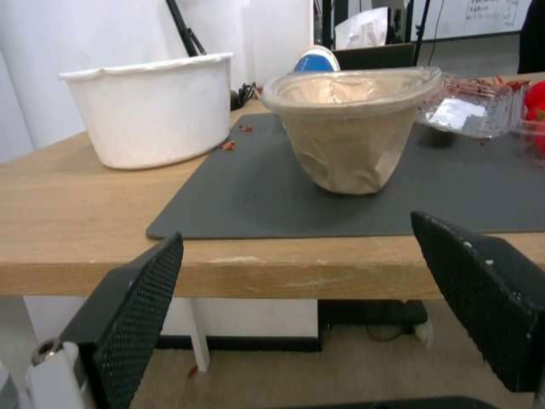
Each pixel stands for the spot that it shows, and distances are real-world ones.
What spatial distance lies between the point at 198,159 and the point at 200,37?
1.675 feet

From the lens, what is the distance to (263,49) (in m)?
0.715

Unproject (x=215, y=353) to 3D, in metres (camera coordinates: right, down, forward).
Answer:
(-0.220, 0.431, 1.086)

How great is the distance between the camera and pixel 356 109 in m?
0.161

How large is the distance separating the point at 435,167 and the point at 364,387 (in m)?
0.833

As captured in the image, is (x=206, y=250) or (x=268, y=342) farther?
(x=268, y=342)

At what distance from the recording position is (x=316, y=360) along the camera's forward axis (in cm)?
102.5

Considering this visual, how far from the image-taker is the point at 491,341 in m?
0.077

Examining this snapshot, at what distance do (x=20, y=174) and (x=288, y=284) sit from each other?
42.3 centimetres

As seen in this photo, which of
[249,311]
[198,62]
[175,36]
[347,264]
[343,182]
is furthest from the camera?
[249,311]

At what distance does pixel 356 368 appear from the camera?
989mm

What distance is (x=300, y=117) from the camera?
0.178m

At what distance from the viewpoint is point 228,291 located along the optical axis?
0.187 m

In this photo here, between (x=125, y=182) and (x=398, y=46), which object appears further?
(x=398, y=46)

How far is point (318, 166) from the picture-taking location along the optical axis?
0.223 m

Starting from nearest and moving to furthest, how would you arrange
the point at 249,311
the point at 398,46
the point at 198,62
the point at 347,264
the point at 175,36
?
the point at 347,264, the point at 198,62, the point at 398,46, the point at 175,36, the point at 249,311

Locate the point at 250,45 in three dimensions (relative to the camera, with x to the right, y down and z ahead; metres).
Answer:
(-0.056, -0.317, 0.727)

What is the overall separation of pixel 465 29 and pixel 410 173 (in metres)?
2.645

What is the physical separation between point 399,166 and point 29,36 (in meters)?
1.043

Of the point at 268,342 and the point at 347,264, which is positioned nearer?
the point at 347,264

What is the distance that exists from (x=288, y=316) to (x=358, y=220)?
0.877 metres

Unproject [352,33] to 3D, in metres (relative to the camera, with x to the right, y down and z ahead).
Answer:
(0.199, -0.317, 0.676)

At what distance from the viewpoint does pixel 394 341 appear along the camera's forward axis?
106.5 cm
